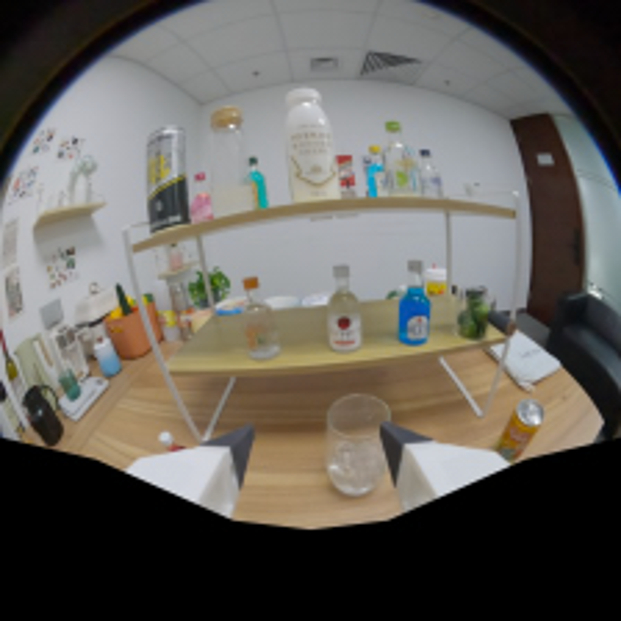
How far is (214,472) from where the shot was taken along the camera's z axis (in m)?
0.071

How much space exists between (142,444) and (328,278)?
1.905 meters

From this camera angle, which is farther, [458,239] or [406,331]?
[458,239]

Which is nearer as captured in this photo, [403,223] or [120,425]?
[120,425]

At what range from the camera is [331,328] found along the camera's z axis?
0.902ft

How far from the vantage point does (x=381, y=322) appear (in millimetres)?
348

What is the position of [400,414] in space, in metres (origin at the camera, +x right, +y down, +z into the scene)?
(0.152, 0.174, 0.366)

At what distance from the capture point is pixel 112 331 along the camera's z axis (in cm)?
59.7

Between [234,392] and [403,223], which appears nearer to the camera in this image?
[234,392]

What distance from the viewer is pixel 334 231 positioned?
1.941 meters

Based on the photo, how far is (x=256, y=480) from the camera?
27.2 cm

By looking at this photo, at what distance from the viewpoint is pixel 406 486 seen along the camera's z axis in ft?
0.252

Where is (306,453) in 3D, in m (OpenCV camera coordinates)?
(-0.006, 0.211, 0.318)

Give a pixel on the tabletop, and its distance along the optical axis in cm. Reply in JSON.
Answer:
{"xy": [278, 486], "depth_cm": 26.3}

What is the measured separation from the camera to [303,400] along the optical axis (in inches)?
17.25

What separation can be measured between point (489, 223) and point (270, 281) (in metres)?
2.277

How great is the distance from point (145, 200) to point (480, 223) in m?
2.795

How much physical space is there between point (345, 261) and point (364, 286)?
0.283 metres
